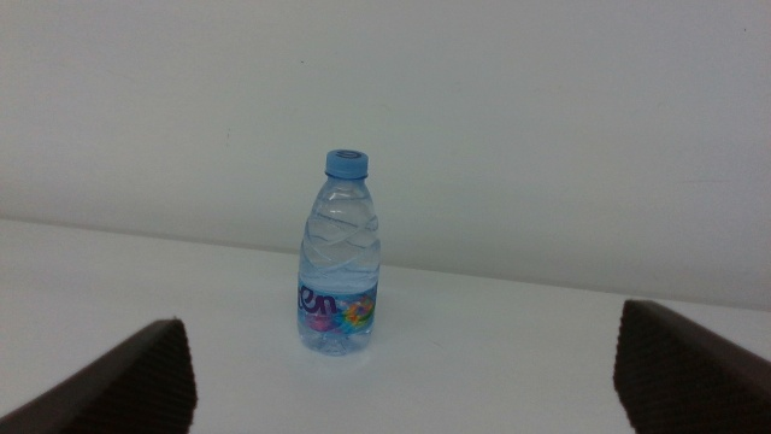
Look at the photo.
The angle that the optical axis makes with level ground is 21 deg.
